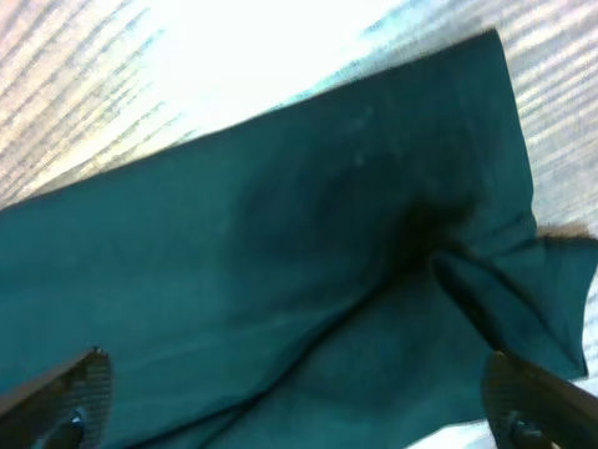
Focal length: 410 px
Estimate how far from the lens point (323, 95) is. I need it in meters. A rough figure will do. 0.17
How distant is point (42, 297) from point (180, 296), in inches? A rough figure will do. 3
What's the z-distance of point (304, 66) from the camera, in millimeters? 168
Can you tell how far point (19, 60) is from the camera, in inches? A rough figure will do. 7
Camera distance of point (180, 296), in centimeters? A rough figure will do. 21
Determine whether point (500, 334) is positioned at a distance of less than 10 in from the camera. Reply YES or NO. YES.
